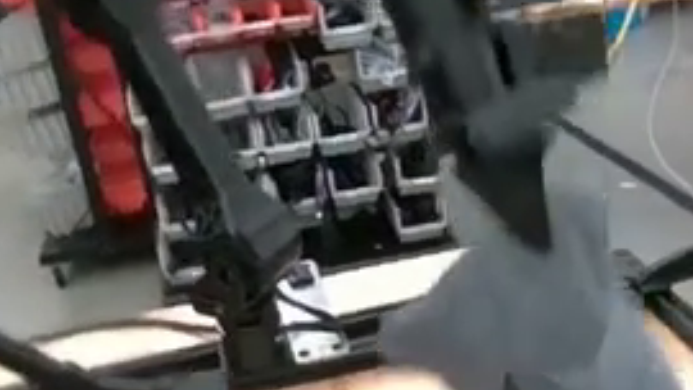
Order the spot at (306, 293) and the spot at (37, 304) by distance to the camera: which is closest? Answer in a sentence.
Of the spot at (37, 304) and the spot at (306, 293), the one nearer the lens is the spot at (306, 293).

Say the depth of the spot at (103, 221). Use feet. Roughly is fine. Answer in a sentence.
The distance from the camera to the spot at (103, 221) is 9 ft.

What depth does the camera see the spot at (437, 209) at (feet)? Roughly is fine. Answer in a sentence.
The z-distance from the camera to the spot at (437, 209) is 8 ft.

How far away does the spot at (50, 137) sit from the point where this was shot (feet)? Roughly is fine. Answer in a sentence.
In camera coordinates, the spot at (50, 137) has a depth of 9 ft.

